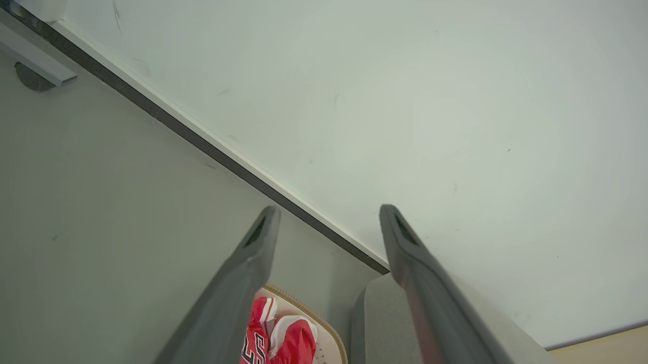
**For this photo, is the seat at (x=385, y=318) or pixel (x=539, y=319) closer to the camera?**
seat at (x=385, y=318)

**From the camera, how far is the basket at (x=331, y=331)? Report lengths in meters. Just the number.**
0.492

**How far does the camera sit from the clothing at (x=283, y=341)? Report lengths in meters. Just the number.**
0.421

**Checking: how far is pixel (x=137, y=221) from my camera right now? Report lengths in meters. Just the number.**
0.493

